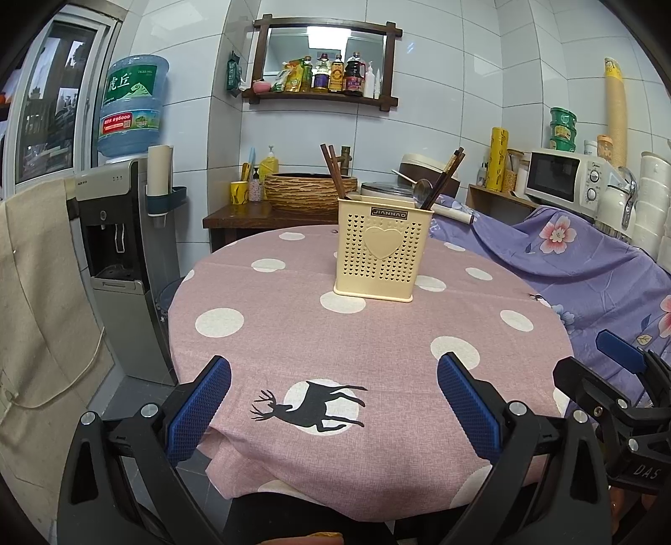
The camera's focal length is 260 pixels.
Distance, the metal spoon at (422, 191) to the cream perforated utensil holder at (382, 253)? (in m) Roughly is fine.
=> It comes to 0.12 meters.
i need the depth for the metal spoon at (422, 191)
(in m) Roughly is fine.
=> That's 0.38 meters.
Distance to the point at (518, 161) exceeds distance to the point at (256, 371) by how much? (in m) Roughly is fine.
=> Around 0.73 meters deeper.
What's the distance from my viewpoint to the cream perforated utensil holder at (382, 253)? (in m) Roughly is fine.
=> It's roughly 0.39 meters from the lens.
the camera and the round table at (268, 335) more than 0.23 meters apart?
=> yes
whats closer to the camera the point at (535, 345) or the point at (234, 446)
=> The point at (234, 446) is closest.
